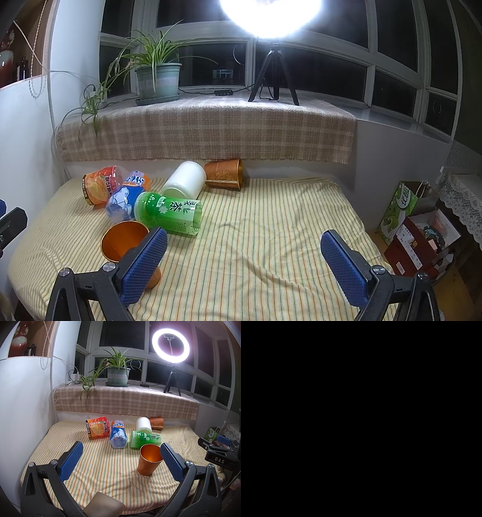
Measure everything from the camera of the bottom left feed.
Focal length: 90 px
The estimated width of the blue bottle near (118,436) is 58 millimeters.
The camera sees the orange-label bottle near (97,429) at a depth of 361 millimeters.
